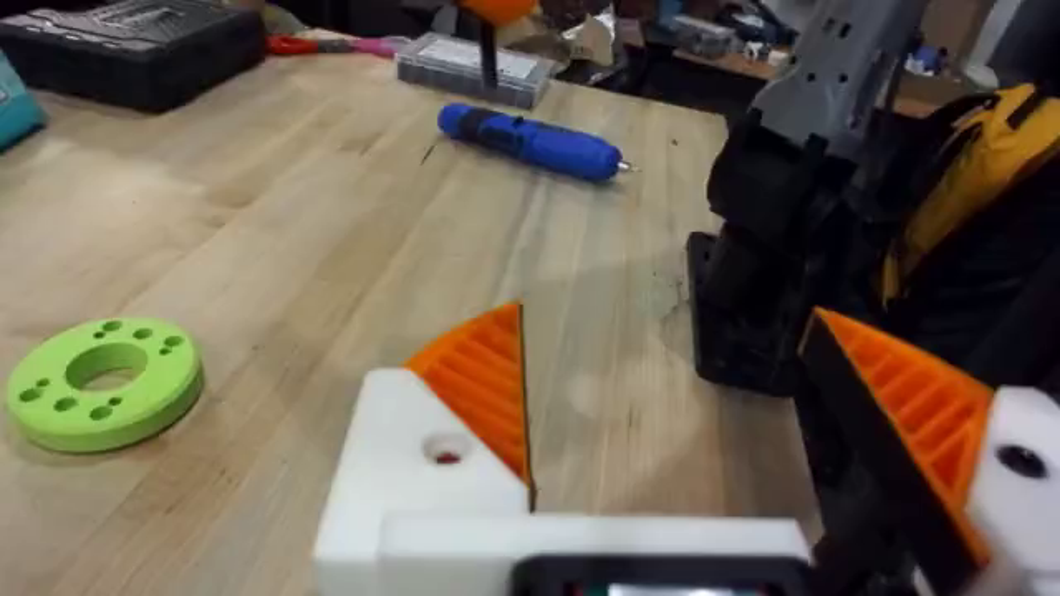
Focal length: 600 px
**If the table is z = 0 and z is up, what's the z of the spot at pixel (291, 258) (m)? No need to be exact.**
0.00 m

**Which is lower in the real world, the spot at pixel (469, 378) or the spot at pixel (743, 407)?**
the spot at pixel (743, 407)

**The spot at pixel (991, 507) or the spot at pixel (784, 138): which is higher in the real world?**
the spot at pixel (991, 507)

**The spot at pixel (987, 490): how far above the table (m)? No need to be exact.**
0.21 m

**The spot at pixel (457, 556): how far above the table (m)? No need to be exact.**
0.20 m

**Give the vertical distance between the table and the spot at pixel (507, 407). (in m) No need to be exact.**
0.19 m

